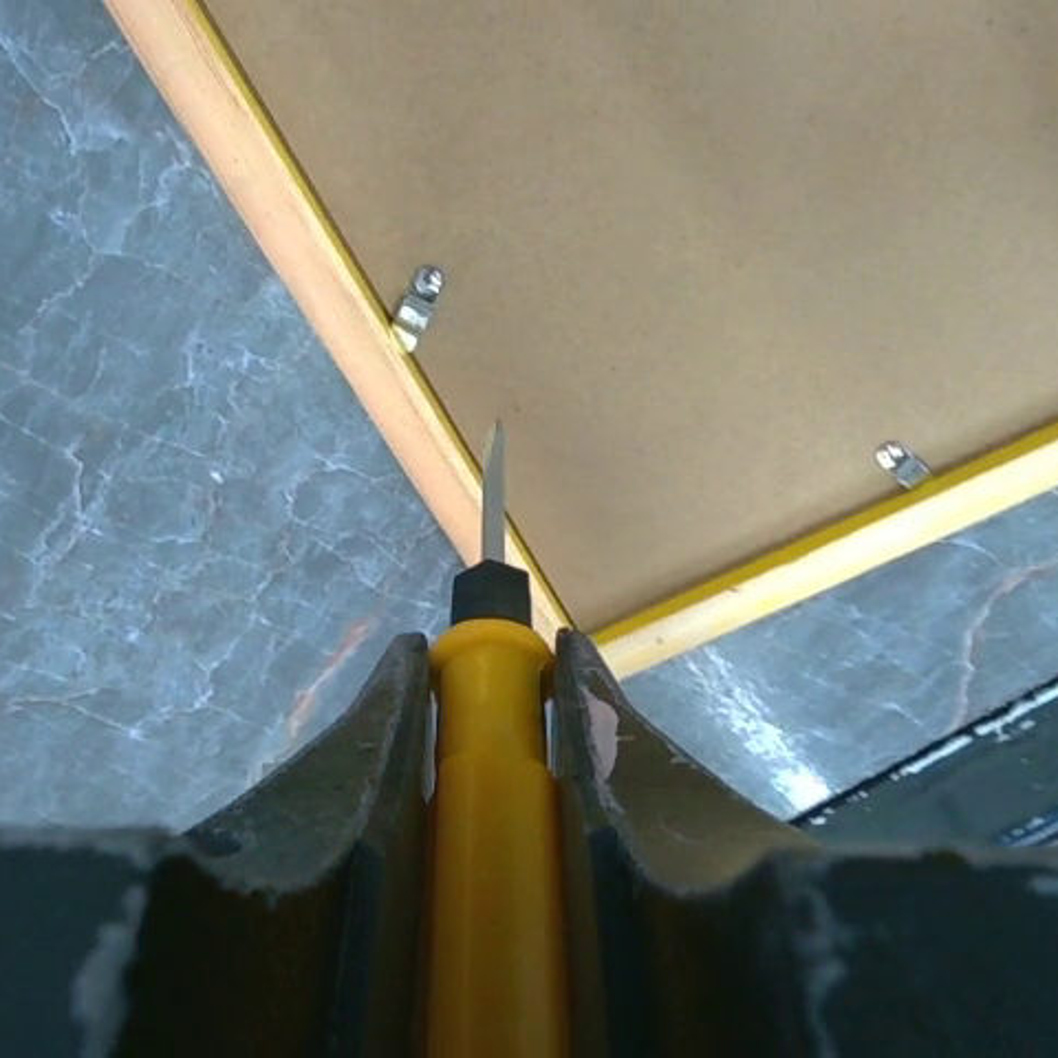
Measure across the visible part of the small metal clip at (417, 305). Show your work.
Real span ≈ 2.0 cm
Opposite edges: (401, 340), (437, 267)
Span in pixels = sqrt((437 - 401)^2 + (340 - 267)^2) = 81 px
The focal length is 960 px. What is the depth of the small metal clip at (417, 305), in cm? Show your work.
Distance = focal length * real span / span in pixels = 960 * 2.0 / 81 = 23.7 cm
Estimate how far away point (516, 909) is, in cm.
9.5
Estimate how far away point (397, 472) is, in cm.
27.0
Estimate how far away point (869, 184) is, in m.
0.230
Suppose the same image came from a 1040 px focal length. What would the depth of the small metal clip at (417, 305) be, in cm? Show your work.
Distance = focal length * real span / span in pixels = 1040 * 2.0 / 81 = 25.7 cm
